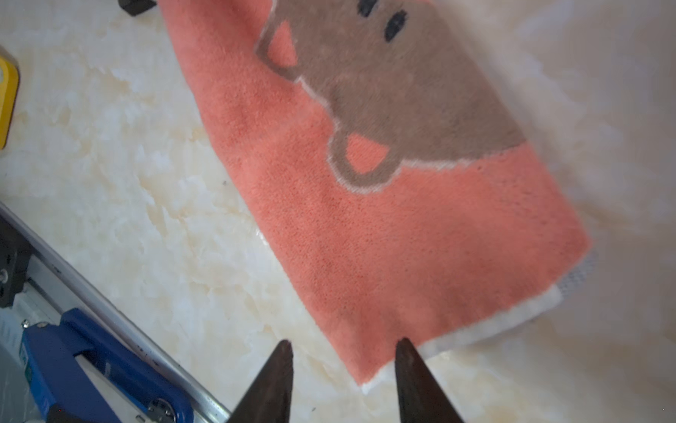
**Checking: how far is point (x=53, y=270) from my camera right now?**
25.0 centimetres

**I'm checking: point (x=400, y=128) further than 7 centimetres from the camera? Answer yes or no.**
yes

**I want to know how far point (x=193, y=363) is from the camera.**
19.8 centimetres

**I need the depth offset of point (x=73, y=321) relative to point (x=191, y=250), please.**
3.7 centimetres

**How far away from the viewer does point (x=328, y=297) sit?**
12.6 centimetres

